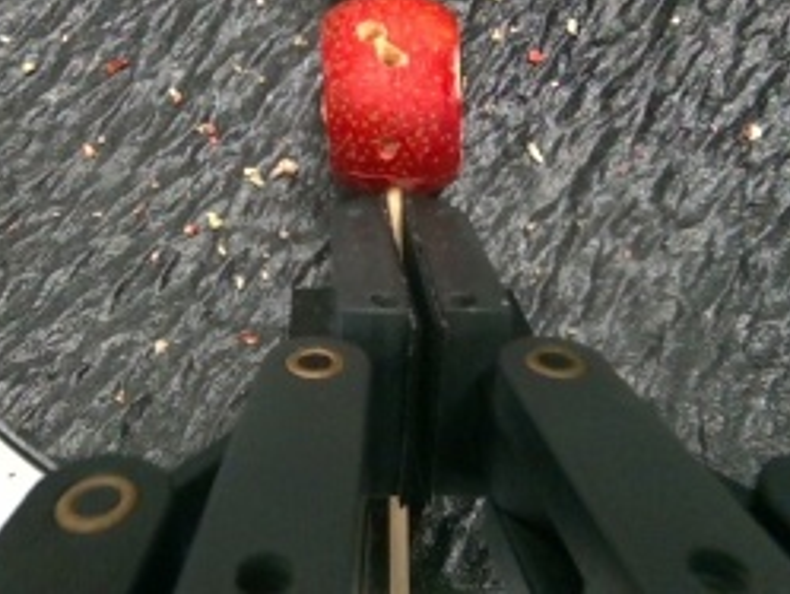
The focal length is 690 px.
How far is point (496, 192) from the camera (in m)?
0.121
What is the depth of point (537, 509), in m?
0.066
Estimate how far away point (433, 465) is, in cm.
8.0
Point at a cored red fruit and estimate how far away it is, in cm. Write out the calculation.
Location: (391, 33)
Opposite edges: (323, 97), (457, 91)
Size in pixels = sqrt((457 - 323)**2 + (97 - 91)**2) = 134 px
Actual size ~ 1.7 cm
Distance = focal length * actual size / size in pixels = 690 * 1.7 / 134 = 8.8 cm
